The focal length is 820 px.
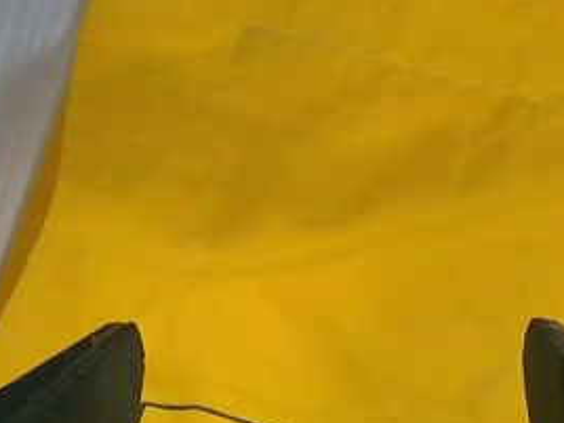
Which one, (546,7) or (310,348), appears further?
(310,348)

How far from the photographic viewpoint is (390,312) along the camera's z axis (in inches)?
12.25

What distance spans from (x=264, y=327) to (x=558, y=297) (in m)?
0.12

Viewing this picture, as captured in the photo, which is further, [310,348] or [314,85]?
[310,348]

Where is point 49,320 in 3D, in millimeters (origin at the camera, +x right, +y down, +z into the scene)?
(-76, 36, 273)

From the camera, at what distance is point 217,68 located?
0.835 ft

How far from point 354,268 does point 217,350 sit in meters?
0.06

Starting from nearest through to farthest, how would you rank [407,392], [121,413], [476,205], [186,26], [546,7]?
[121,413]
[186,26]
[546,7]
[476,205]
[407,392]

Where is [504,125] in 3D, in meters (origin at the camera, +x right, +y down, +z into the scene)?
(0.080, -0.031, 0.291)

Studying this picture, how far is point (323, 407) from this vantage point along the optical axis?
0.32 meters

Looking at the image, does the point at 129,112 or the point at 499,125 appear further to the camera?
the point at 499,125

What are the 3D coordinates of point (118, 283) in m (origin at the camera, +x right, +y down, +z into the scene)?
(-0.054, 0.024, 0.274)

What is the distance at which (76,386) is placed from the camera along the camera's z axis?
0.11 m

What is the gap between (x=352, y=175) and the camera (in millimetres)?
282

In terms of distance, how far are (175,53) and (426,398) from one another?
177mm

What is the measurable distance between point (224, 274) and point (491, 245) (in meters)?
0.10

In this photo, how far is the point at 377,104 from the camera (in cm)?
27.4

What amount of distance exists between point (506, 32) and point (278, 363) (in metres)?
0.14

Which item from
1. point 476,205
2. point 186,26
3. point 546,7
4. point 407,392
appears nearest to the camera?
point 186,26

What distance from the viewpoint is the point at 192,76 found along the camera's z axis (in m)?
0.25

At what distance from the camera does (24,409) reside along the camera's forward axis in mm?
101

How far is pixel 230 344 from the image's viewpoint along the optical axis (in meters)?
0.30

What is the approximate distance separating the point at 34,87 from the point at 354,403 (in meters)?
0.17
